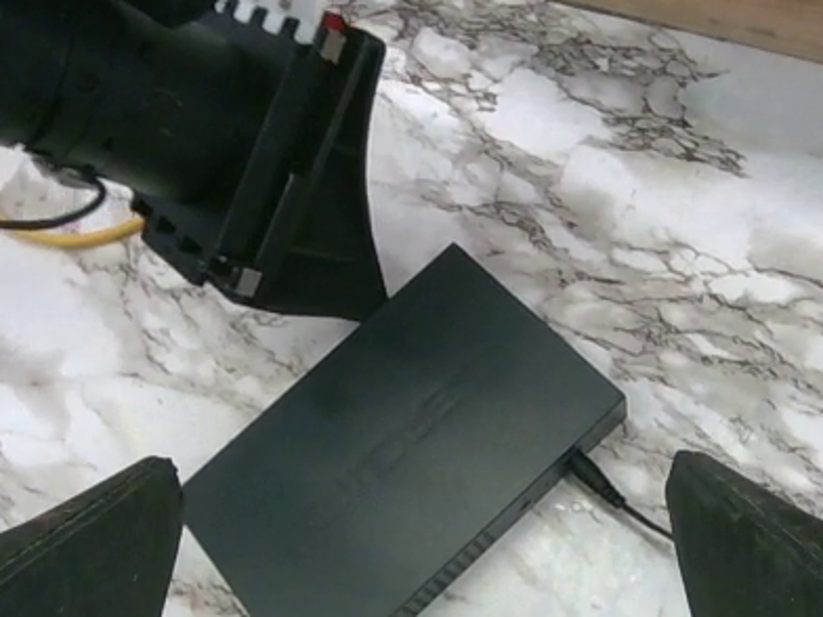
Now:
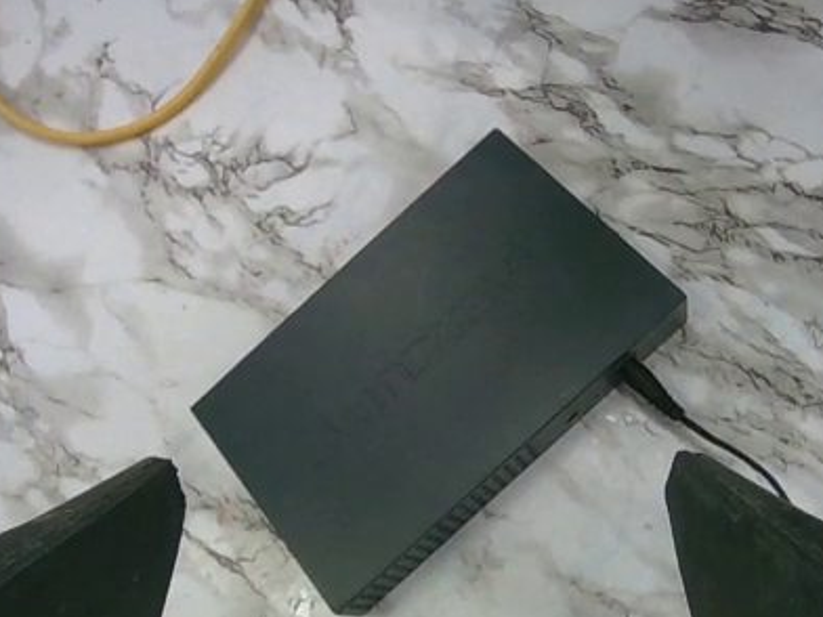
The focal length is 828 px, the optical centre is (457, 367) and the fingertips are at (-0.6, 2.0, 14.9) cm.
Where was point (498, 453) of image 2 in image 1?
[460, 538]
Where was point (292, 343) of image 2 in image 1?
[271, 432]
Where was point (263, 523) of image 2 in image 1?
[235, 608]
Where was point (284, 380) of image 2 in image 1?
[260, 470]
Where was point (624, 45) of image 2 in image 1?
[567, 168]
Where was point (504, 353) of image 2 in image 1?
[464, 446]
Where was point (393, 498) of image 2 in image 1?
[362, 582]
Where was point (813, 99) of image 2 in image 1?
[733, 221]
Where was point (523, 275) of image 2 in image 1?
[480, 376]
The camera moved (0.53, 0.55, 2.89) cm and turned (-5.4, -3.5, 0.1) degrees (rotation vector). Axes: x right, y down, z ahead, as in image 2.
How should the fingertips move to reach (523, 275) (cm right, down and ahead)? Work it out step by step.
Same point in image 1: (480, 376)
Lens distortion: small
Without the rotation = (480, 376) rotated by (5.4, 3.5, -0.1) degrees = (531, 298)
Shift in y = 298 - 275 = 23 px
Pixels from centre = 298 - 367 = -69 px
Depth = (focal length * move down - pixels from centre * move ahead) / shift = (828 * 0.55 - (-69) * 2.89) / 23 = (455.4 - (-199.41)) / 23 = 654.81 / 23 = 28.5 cm
Right of the camera = (x - centre x) * depth / focal length = (523 - 457) * 28.5 / 828 = 2.3 cm
Down from the camera = (y - centre y) * depth / focal length = (275 - 367) * 28.5 / 828 = -3.2 cm
From the fingertips = (right, down, depth) - fingertips = (2.3, -3.2, 28.5) - (-0.6, 2.0, 14.9) = (2.9, -5.2, 13.6) cm
Between the fingers? no
